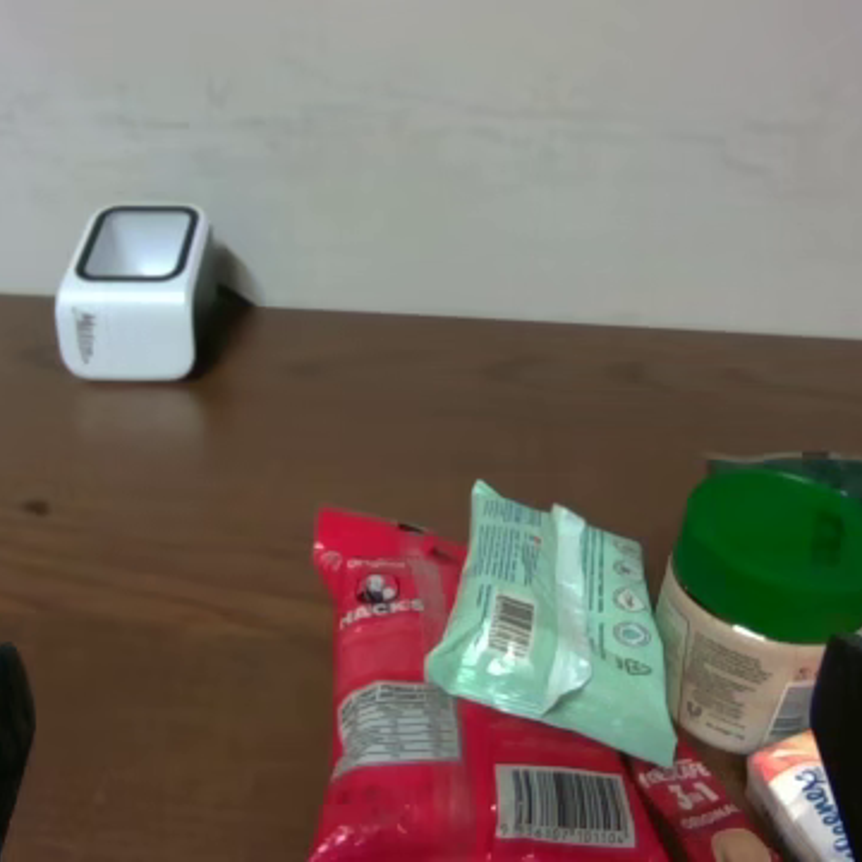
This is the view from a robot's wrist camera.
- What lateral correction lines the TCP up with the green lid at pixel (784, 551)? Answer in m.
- 0.118m to the right.
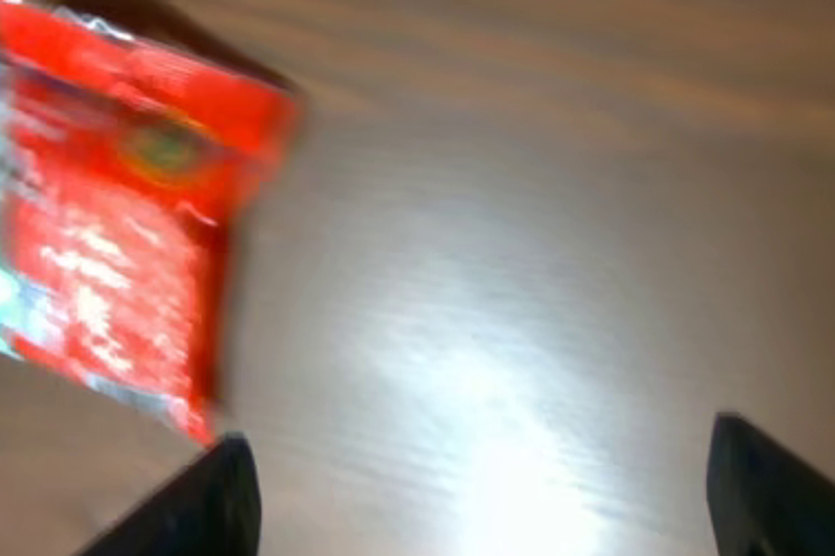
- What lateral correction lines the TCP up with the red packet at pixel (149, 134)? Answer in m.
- 0.117m to the left.
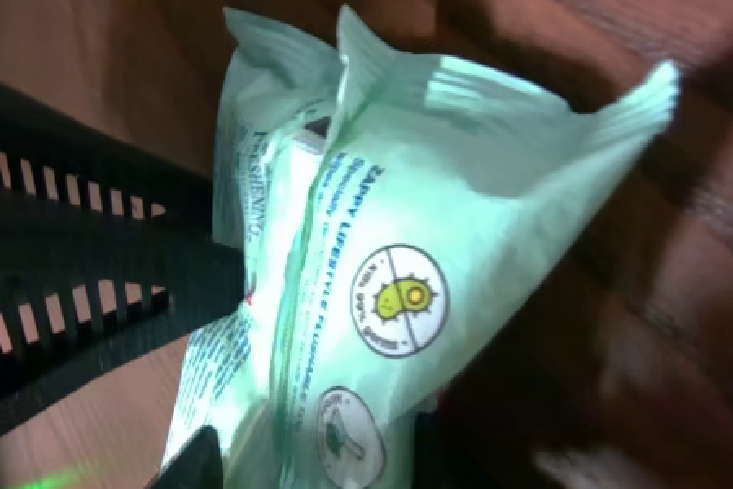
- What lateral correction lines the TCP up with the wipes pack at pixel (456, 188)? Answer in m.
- 0.019m to the right.
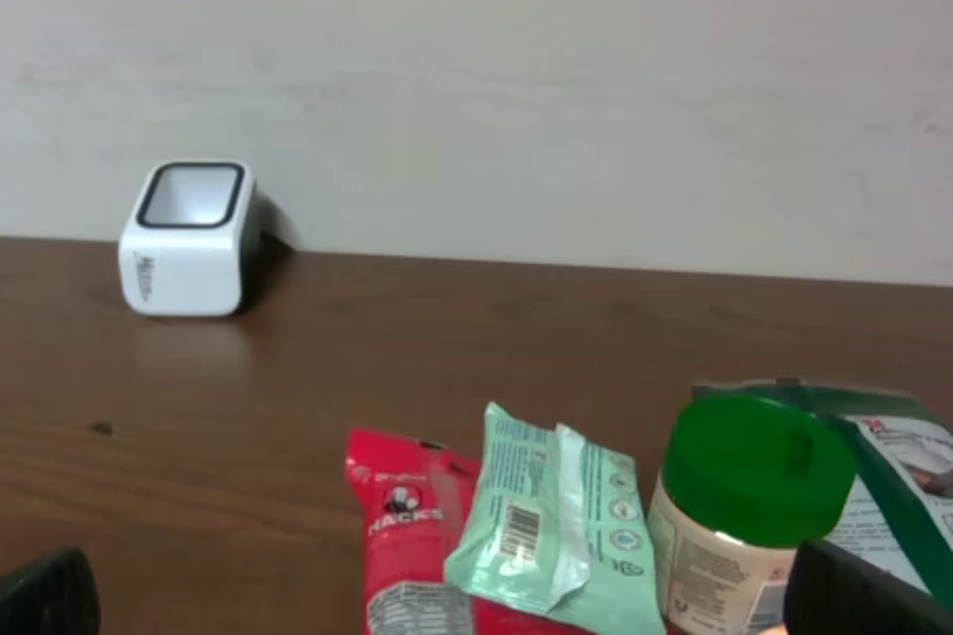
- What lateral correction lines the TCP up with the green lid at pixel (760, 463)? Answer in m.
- 0.119m to the right.
